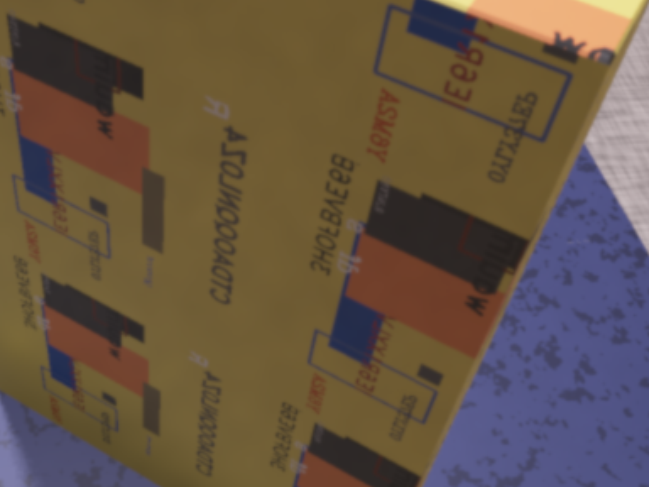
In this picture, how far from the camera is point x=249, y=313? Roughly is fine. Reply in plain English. Approximately 12 in.
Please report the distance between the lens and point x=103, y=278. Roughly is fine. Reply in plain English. Its depth is about 13 in.
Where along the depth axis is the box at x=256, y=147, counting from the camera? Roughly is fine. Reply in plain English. Its depth is about 10 in.
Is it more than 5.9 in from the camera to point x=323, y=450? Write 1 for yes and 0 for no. 1
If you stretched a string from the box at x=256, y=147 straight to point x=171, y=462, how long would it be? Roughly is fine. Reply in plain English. Looks like 8 in.
